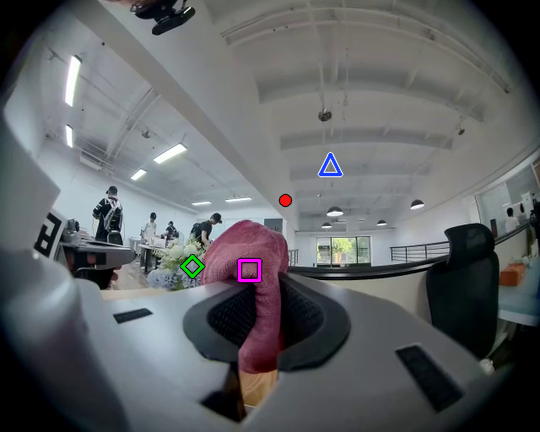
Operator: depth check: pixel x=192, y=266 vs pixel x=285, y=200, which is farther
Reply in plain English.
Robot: Probably pixel x=285, y=200.
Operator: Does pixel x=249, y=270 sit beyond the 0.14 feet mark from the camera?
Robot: yes
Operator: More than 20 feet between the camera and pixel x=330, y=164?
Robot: no
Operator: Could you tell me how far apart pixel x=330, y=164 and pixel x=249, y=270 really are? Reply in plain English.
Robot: Close to 14.1 feet.
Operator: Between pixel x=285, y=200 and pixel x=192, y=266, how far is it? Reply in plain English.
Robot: About 12.2 feet apart.
